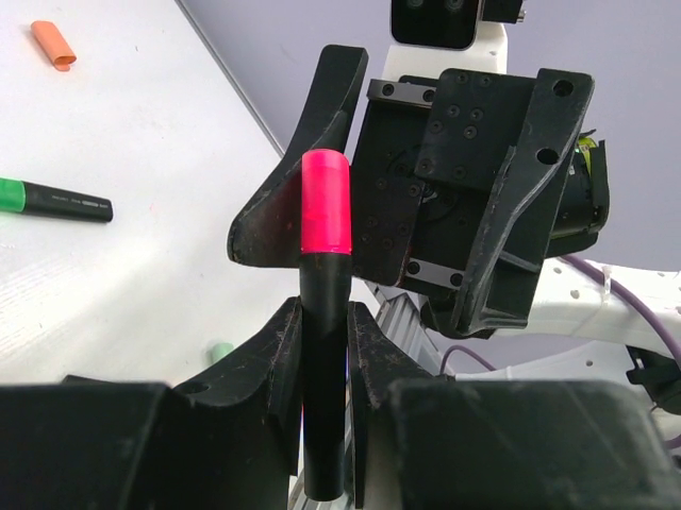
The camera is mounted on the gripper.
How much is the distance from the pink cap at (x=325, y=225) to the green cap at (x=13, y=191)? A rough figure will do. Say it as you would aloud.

thirty-three centimetres

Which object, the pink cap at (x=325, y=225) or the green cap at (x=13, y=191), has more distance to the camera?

the green cap

